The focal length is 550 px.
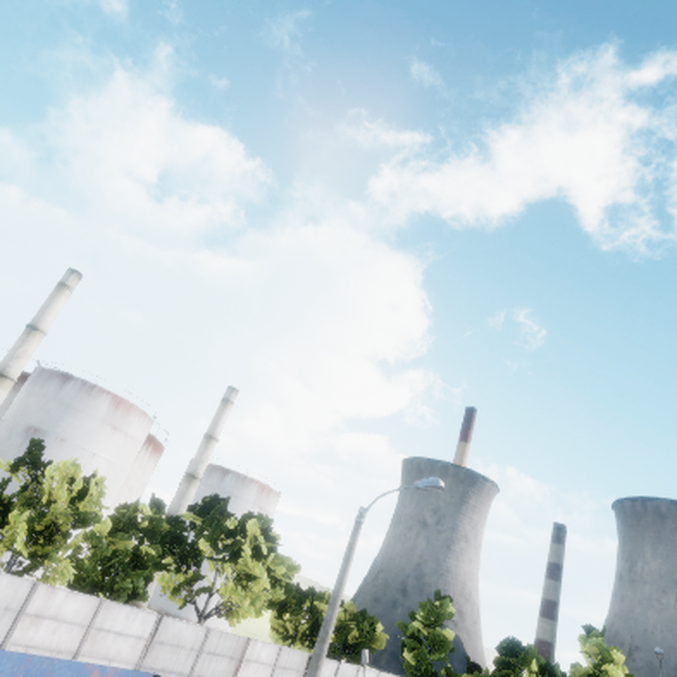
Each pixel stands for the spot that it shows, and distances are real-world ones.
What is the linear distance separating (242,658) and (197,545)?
790cm

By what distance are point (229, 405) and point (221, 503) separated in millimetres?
36449

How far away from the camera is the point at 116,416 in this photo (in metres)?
54.7

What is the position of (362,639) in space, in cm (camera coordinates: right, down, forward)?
(174, 2117, 3997)

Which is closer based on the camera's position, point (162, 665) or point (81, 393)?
point (162, 665)

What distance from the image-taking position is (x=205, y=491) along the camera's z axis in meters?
70.5

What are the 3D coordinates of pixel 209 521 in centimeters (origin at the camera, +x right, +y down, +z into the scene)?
(-733, 1038, 3216)

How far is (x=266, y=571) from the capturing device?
31.9 metres

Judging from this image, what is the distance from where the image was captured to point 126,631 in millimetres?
22178

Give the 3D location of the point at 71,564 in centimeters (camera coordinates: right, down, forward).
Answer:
(-1112, 939, 2375)

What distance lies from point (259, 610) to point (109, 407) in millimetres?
29495

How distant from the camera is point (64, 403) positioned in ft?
173

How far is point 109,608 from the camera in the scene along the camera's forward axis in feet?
70.6

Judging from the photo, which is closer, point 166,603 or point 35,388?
point 35,388

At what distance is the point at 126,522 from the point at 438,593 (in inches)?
1189

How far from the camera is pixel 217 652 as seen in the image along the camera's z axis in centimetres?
2605

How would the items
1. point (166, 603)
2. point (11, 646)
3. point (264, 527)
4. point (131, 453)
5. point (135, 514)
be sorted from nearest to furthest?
point (11, 646) → point (135, 514) → point (264, 527) → point (131, 453) → point (166, 603)

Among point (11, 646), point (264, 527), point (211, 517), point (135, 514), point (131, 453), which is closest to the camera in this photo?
point (11, 646)

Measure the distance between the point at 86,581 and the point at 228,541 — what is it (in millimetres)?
7090

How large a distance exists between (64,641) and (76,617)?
78 cm

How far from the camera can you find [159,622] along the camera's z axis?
23351 millimetres

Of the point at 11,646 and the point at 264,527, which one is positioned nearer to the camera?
the point at 11,646

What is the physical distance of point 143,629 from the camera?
74.9 ft
